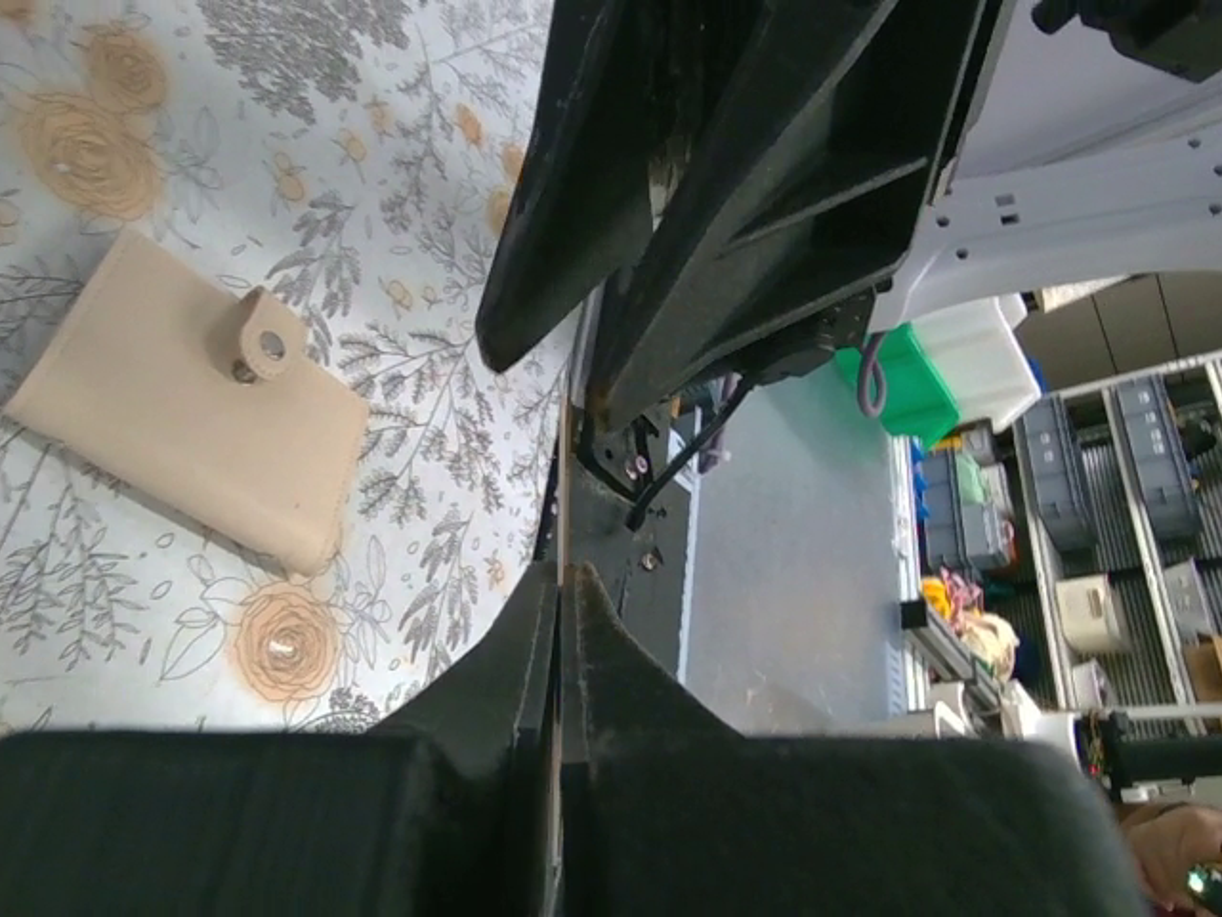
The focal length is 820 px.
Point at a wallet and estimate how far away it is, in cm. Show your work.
Pixel: (178, 386)
Opposite edges: (67, 317), (354, 472)
Apparent size = √((354 - 67)² + (472 - 317)²) = 326 px
Physical size ≈ 10.3 cm
Distance from the camera = focal length × physical size / apparent size = 820 × 10.3 / 326 = 25.9 cm
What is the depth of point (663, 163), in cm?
14.7
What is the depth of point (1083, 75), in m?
0.600
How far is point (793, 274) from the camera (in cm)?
16.6
